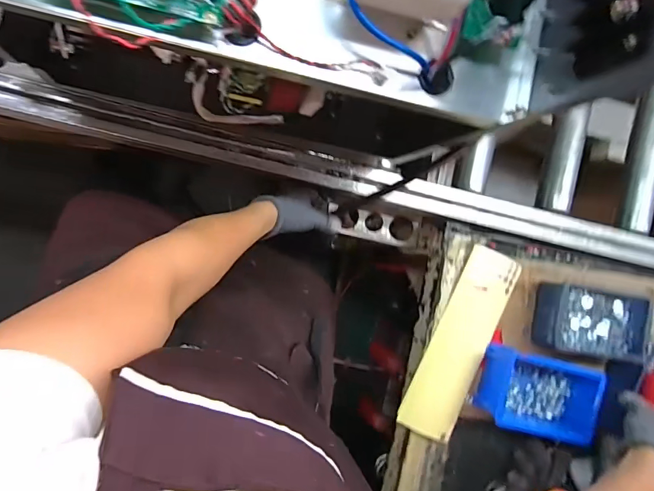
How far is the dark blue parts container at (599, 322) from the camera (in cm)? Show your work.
Opposite edges: (533, 312), (651, 331)
Physical size ~ 17.0 cm
Size in the image = sqrt((651 - 533)**2 + (331 - 312)**2) = 120 px
Focal length ~ 410 px
Depth = focal length * physical size / size in the image = 410 * 17.0 / 120 = 58.1 cm
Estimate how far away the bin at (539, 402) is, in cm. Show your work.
Opposite edges: (479, 381), (599, 412)
Physical size ~ 17.2 cm
Size in the image = sqrt((599 - 479)**2 + (412 - 381)**2) = 124 px
Depth = focal length * physical size / size in the image = 410 * 17.2 / 124 = 56.9 cm
